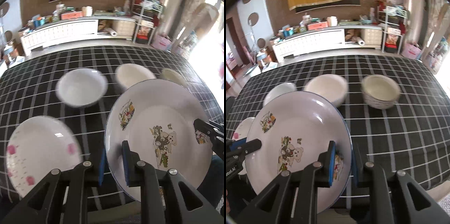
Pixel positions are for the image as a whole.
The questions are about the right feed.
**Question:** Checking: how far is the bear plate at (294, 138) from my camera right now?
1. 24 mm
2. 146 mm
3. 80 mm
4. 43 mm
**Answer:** 2

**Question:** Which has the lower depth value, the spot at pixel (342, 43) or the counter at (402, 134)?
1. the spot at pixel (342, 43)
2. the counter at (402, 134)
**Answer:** 2

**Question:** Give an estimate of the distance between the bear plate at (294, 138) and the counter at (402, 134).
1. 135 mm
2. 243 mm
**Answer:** 2

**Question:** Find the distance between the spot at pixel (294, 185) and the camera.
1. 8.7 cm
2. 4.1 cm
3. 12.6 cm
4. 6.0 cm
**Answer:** 4

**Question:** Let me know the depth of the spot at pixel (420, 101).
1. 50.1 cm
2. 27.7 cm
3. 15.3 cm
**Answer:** 2

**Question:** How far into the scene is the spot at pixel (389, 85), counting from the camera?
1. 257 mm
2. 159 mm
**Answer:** 1

